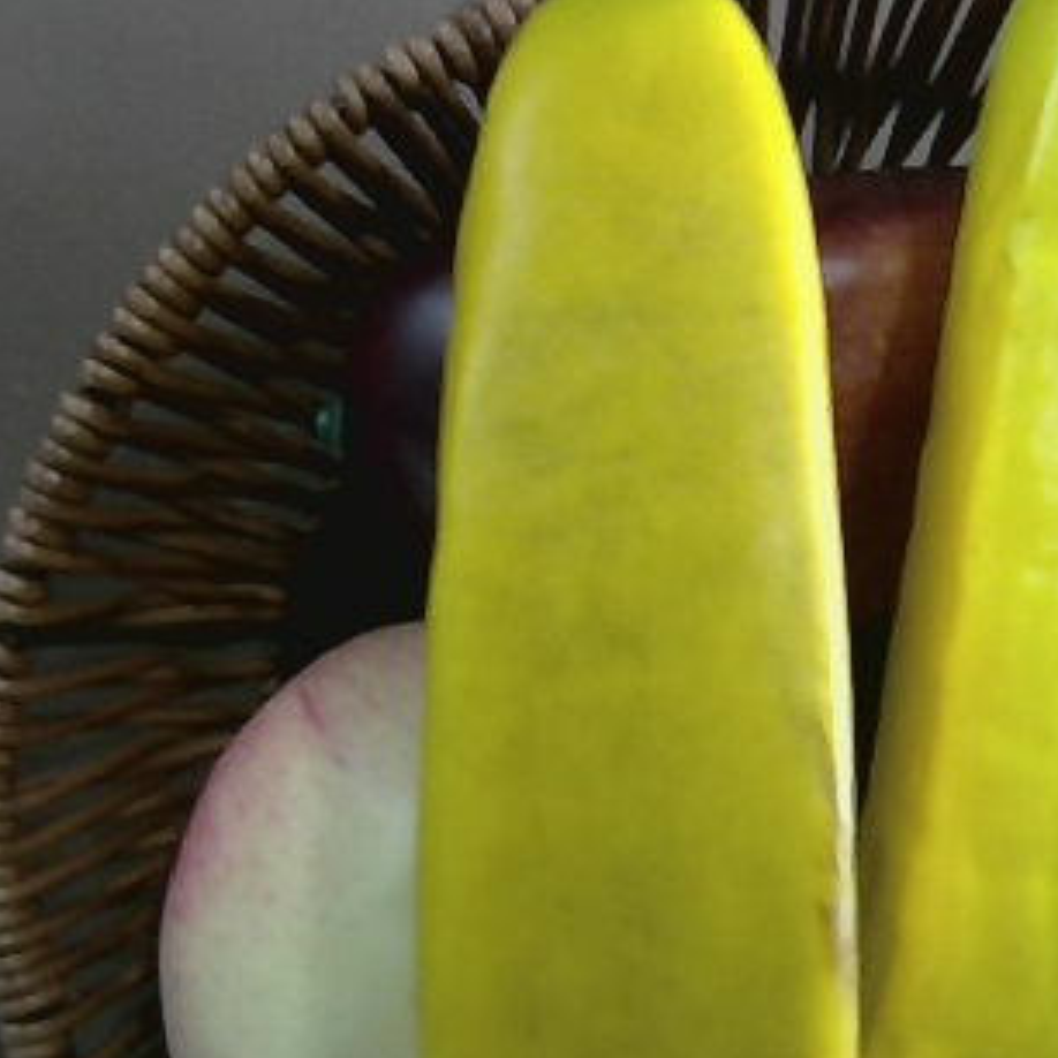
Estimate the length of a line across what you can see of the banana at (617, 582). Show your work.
Real size ≈ 3.3 cm
Edges: (434, 586), (838, 579)
Size in pixels = √((838 − 434)² + (586 − 579)²) = 404 px
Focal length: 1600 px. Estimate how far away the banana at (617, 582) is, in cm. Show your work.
Depth = focal length × real size ÷ size in pixels = 1600 × 3.3 ÷ 404 = 13.1 cm
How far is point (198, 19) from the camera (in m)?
0.239
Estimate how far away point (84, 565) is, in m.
0.208
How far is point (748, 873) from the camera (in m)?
0.120
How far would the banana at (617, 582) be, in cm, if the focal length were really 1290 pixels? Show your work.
Depth = focal length × real size ÷ size in pixels = 1290 × 3.3 ÷ 404 = 10.5 cm
